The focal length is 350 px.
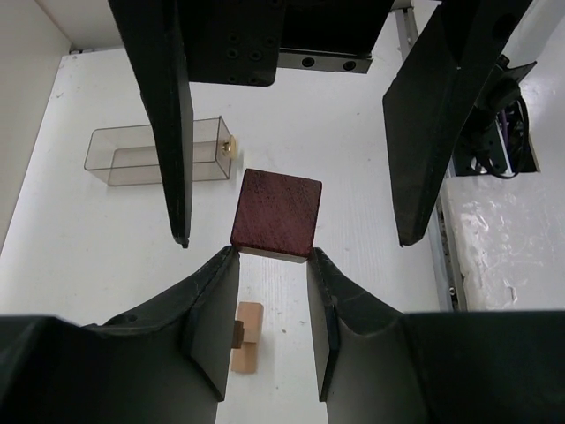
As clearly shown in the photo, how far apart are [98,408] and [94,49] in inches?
35.46

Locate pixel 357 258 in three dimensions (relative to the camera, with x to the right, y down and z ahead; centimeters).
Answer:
(10.2, 5.9, 48.9)

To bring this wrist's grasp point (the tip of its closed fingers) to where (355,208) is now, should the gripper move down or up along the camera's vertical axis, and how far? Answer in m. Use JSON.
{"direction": "up", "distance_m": 0.028}

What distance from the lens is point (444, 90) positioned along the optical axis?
0.380 ft

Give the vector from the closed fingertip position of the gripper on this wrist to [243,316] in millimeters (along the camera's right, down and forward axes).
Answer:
(-51, 119, 319)

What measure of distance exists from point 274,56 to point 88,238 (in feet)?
1.75

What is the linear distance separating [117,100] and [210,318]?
0.69 m

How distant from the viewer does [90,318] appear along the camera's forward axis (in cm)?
51.4

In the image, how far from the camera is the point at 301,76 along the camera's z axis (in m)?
0.62

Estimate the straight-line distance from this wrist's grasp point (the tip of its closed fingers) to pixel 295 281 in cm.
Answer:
35.0

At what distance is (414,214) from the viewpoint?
0.13 m

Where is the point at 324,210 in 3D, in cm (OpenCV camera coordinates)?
(5.9, -0.9, 52.2)

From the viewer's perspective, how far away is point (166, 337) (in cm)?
6.4

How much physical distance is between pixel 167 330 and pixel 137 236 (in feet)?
1.75

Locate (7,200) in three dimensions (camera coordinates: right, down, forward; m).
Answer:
(-0.481, -0.029, 0.593)

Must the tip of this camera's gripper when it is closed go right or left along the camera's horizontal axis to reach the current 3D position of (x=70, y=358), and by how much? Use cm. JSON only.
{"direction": "left", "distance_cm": 2.0}

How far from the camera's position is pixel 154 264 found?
531mm

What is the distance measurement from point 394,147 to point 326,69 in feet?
0.16

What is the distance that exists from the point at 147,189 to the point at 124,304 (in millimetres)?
190

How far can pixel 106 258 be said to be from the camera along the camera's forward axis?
54.6cm

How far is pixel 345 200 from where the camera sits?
0.52m

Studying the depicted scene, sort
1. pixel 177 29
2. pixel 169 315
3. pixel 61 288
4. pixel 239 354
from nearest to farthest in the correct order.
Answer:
pixel 169 315 < pixel 177 29 < pixel 239 354 < pixel 61 288

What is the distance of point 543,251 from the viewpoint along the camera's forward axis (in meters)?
0.45

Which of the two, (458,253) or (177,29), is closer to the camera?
(177,29)

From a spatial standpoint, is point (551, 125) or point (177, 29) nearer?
point (177, 29)

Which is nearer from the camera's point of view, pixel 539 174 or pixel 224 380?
pixel 224 380

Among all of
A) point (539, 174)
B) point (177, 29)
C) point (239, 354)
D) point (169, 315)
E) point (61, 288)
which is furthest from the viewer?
point (61, 288)
